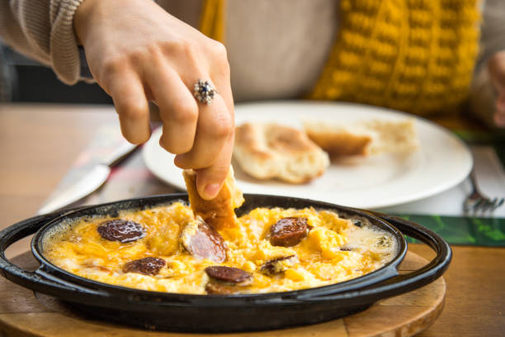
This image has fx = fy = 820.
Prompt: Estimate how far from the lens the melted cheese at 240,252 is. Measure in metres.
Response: Somewhere near 0.441 metres.

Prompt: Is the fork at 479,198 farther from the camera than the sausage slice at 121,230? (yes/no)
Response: Yes

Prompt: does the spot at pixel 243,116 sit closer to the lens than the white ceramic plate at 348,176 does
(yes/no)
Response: No

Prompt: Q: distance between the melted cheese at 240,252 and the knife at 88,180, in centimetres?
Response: It comes to 19.6 centimetres.

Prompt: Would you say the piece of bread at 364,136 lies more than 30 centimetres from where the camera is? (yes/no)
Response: Yes

